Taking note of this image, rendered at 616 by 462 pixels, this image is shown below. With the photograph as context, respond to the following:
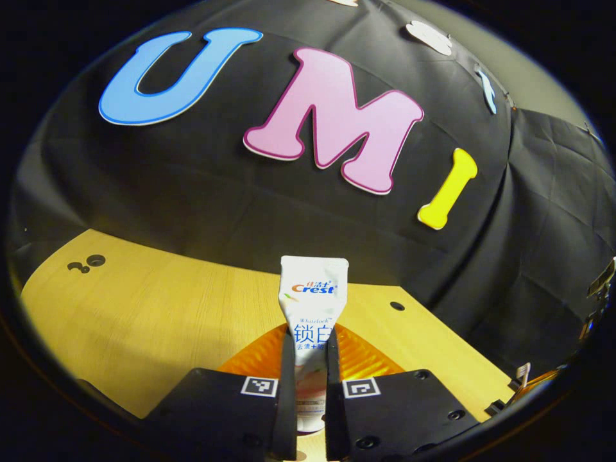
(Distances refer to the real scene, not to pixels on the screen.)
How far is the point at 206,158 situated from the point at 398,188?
17.69 inches

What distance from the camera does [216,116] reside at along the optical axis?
0.301 m

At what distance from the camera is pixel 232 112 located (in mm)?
306

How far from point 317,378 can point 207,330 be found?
0.276 metres

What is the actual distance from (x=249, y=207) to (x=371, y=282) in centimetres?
46.4

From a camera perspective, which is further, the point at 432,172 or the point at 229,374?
the point at 432,172

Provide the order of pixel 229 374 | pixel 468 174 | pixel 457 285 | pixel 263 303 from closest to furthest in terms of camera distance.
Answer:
1. pixel 229 374
2. pixel 263 303
3. pixel 468 174
4. pixel 457 285

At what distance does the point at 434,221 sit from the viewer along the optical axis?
564 mm

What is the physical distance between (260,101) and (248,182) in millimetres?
187

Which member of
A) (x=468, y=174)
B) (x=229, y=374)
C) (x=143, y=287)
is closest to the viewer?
(x=229, y=374)

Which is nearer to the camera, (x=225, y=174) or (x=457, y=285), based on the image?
(x=225, y=174)

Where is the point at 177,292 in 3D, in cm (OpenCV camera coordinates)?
(-26.5, 13.7, 33.8)

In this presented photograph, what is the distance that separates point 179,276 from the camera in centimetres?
38.4

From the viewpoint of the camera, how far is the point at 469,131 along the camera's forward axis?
449 millimetres

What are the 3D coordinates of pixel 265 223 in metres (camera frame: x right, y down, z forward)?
(-0.094, -0.019, 0.450)

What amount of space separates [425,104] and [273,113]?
0.398 meters

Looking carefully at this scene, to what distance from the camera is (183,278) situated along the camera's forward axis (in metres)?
0.384

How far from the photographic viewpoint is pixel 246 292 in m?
0.429

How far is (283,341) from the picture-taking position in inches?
4.19

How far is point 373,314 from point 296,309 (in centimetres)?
46.4

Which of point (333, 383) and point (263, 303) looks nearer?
point (333, 383)

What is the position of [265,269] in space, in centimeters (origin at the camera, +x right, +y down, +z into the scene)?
(-11.0, 11.4, 52.1)

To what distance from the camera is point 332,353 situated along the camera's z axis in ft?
0.303
